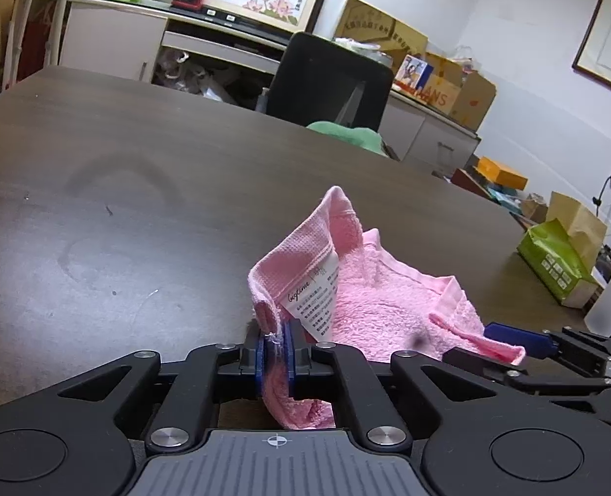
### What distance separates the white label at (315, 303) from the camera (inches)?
Roughly 6.7 inches from the viewpoint.

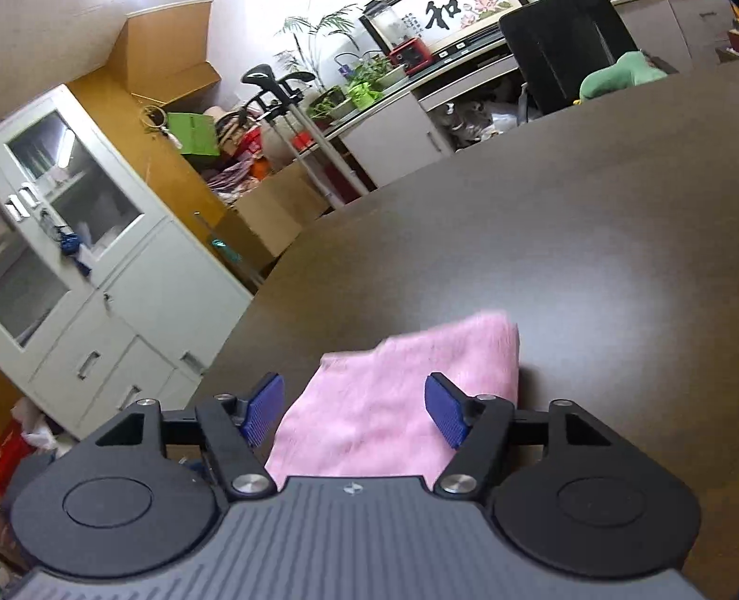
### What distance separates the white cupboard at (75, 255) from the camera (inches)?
Roughly 33.0 inches from the viewpoint.

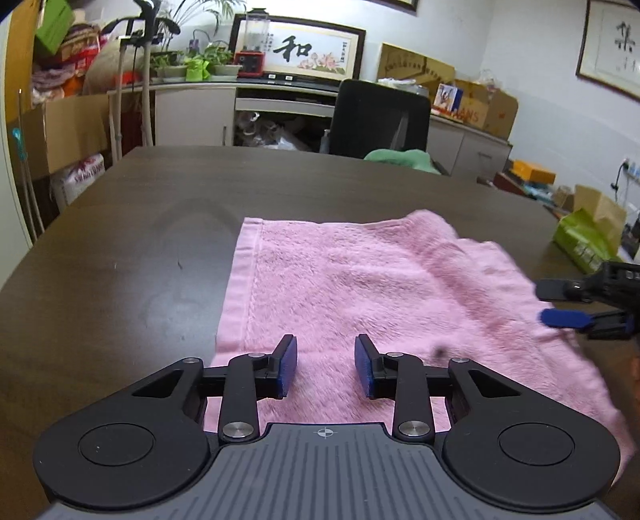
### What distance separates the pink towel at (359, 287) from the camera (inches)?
Roughly 9.2 inches from the viewpoint.

